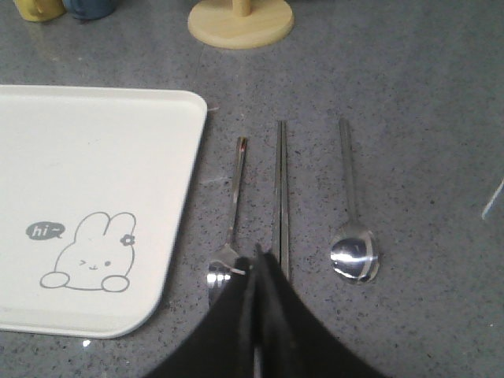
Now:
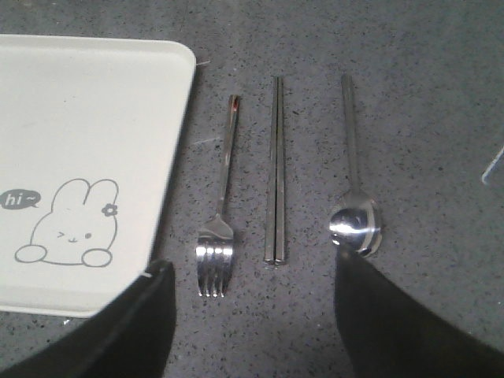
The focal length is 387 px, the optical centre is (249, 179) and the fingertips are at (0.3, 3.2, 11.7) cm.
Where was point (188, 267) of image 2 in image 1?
[200, 292]
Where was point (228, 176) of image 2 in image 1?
[237, 209]
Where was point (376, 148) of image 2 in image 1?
[372, 183]
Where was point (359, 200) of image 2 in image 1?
[357, 231]
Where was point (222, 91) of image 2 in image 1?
[231, 134]
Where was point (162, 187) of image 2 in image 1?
[176, 220]
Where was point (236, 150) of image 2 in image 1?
[244, 185]
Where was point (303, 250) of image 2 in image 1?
[306, 277]
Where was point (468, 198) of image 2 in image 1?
[460, 228]
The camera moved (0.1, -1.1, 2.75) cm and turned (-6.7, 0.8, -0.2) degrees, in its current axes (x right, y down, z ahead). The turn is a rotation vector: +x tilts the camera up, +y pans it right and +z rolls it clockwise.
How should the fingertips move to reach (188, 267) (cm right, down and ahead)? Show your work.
In image 1: (200, 292)
Lens distortion: small
Corrected for the turn = (200, 292) rotated by (6.7, -0.8, 0.2) degrees = (196, 244)
Disparity in y = 244 - 267 = -23 px
Pixels from centre = 244 - 179 = 65 px
Depth = (focal length * move down - pixels from centre * move ahead) / disparity = (387 * (-1.1) - 65 * 2.75) / (-23) = (-425.7 - 178.75) / (-23) = -604.45 / (-23) = 26.3 cm
Right of the camera = (x - centre x) * depth / focal length = (188 - 249) * 26.3 / 387 = -4.1 cm
Down from the camera = (y - centre y) * depth / focal length = (267 - 179) * 26.3 / 387 = 6.0 cm
Offset = (right, down, depth) - fingertips = (-4.1, 6.0, 26.3) - (0.3, 3.2, 11.7) = (-4.4, 2.8, 14.6) cm
Between the fingers? no
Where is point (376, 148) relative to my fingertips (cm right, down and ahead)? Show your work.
In image 1: (372, 183)
Lens distortion: small
Corrected for the turn = (372, 183) rotated by (6.7, -0.8, 0.2) degrees = (367, 138)
Disparity in y = 138 - 148 = -10 px
Pixels from centre = 138 - 179 = -41 px
Depth = (focal length * move down - pixels from centre * move ahead) / disparity = (387 * (-1.1) - (-41) * 2.75) / (-10) = (-425.7 - (-112.75)) / (-10) = -312.95 / (-10) = 31.3 cm
Right of the camera = (x - centre x) * depth / focal length = (376 - 249) * 31.3 / 387 = 10.3 cm
Down from the camera = (y - centre y) * depth / focal length = (148 - 179) * 31.3 / 387 = -2.5 cm
Offset = (right, down, depth) - fingertips = (10.3, -2.5, 31.3) - (0.3, 3.2, 11.7) = (10.0, -5.7, 19.6) cm
Between the fingers? no
